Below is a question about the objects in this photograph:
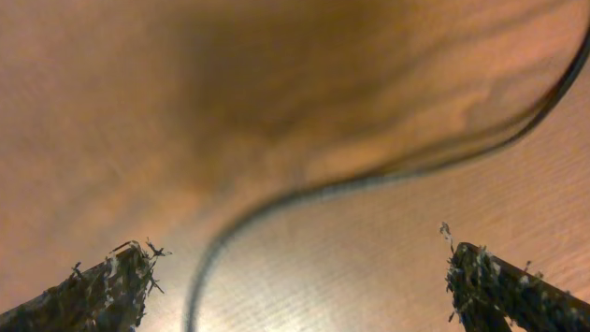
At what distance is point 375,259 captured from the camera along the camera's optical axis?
171 mm

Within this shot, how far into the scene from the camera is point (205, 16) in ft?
0.524

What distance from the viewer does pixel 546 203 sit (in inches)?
7.16

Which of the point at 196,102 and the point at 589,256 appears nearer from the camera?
the point at 196,102

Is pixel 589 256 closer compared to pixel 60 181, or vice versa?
pixel 60 181

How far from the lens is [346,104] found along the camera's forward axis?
0.168 meters

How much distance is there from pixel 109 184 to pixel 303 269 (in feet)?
0.367

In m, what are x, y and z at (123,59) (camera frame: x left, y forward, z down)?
(0.089, 0.156, -0.056)

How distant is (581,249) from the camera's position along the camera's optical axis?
0.184 m

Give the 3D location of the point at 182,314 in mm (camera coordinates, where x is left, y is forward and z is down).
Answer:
(60, 160, 79)

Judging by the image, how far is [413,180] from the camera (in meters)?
0.173

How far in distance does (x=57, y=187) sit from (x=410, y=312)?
0.666 feet

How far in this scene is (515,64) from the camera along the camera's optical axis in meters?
0.179

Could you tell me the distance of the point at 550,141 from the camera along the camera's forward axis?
18.2 centimetres

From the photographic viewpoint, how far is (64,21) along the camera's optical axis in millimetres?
153

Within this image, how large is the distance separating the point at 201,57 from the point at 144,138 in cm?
5.2

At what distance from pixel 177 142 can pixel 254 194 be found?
49 millimetres

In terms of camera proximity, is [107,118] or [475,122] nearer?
[107,118]

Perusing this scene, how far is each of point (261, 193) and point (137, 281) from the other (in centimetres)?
8.3

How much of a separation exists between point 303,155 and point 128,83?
0.326 ft

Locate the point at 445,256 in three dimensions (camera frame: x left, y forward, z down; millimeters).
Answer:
(-87, 175, 52)
